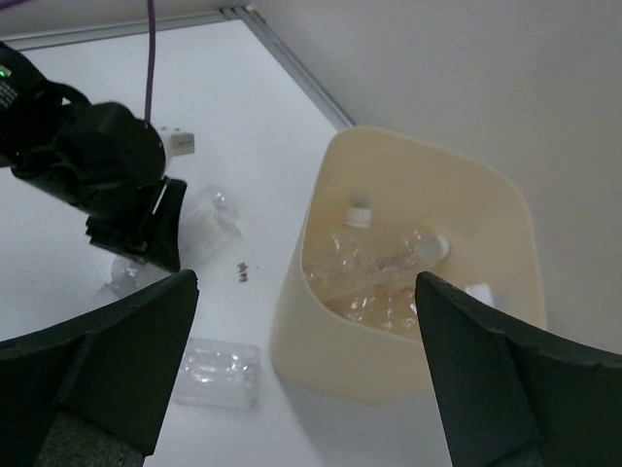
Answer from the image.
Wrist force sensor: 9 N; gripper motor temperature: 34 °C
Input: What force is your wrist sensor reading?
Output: 9 N
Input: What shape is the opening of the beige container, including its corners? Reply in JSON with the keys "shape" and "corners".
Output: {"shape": "rectangle", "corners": "rounded"}
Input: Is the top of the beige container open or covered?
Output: The top of the beige container is open.
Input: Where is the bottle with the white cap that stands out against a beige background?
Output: It is inside the beige bin.
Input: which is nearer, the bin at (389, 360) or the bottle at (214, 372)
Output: bin
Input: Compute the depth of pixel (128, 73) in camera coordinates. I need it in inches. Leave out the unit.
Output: 27
